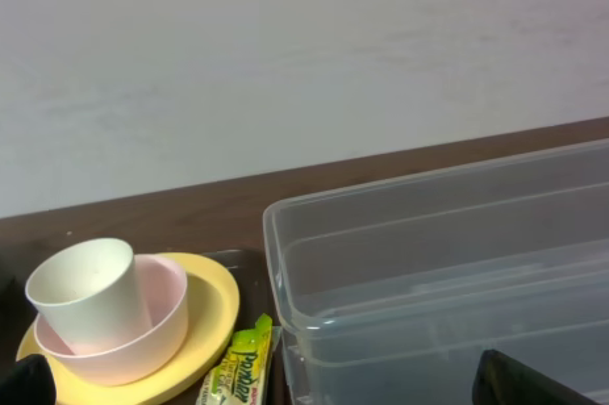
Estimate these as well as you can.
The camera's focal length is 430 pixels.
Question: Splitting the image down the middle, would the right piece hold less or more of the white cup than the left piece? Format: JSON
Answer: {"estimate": "less"}

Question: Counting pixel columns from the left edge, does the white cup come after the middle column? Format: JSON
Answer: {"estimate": "no"}

